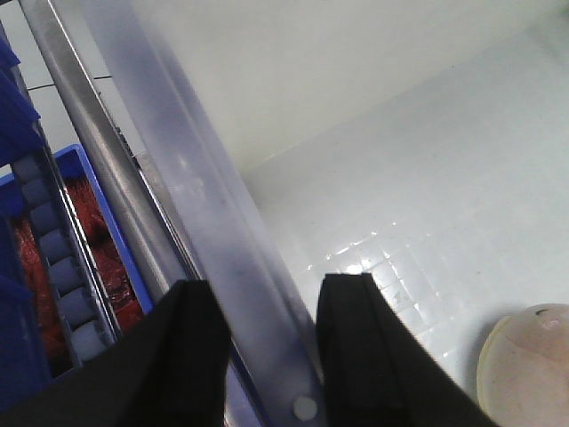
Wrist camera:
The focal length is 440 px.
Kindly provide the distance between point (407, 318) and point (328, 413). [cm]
23.5 cm
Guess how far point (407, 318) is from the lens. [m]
0.303 m
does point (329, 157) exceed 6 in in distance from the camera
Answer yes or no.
Yes
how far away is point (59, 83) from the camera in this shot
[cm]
39.1 cm
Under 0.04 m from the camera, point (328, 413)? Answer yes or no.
No
